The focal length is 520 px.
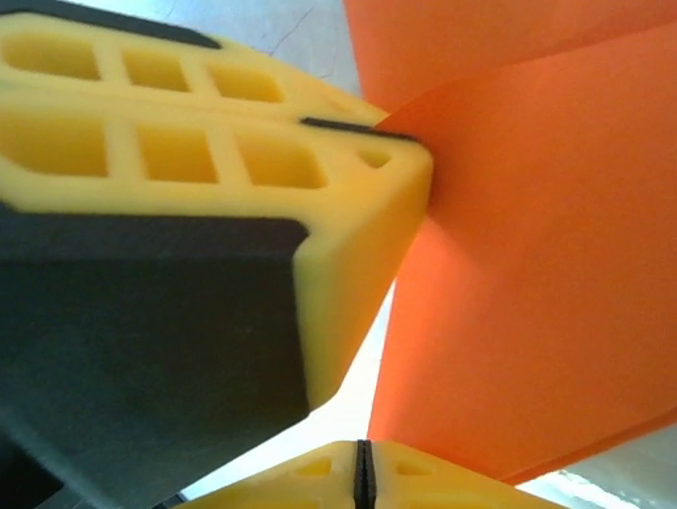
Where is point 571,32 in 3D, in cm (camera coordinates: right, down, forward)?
(2.8, -2.7, 6.2)

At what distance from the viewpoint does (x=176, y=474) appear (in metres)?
0.070

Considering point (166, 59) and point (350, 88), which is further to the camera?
point (350, 88)

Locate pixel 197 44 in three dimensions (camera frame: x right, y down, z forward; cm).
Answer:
(-2.1, -3.1, 7.7)

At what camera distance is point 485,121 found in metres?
0.074

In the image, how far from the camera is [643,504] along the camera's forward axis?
76 mm

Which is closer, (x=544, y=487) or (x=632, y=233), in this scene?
(x=632, y=233)

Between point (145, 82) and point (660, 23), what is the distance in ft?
0.205

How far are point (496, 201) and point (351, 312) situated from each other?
0.097ft

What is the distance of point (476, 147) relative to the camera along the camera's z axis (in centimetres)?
7.6

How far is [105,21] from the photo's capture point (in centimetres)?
7.2

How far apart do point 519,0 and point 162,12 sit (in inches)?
4.14

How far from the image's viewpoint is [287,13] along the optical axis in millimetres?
101

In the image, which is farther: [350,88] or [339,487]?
[350,88]

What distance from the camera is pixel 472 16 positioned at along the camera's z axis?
0.233 ft

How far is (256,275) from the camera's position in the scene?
49mm

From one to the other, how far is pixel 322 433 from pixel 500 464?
0.073 meters

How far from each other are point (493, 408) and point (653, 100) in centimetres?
5.3

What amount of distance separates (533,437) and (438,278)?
30 millimetres

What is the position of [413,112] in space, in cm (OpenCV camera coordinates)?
(1.2, -2.2, 8.0)

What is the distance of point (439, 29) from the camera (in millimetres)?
76
